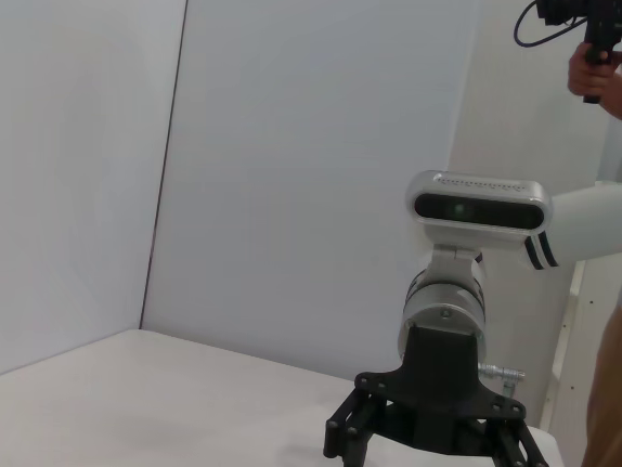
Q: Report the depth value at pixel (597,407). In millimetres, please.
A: 1201 millimetres
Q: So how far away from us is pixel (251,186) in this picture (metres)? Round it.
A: 0.95 metres
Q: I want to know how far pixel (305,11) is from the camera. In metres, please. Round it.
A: 0.91 metres
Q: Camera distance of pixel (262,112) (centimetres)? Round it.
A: 93 centimetres
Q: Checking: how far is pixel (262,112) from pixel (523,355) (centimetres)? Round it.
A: 131 centimetres
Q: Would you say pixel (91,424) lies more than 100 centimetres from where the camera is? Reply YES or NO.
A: NO
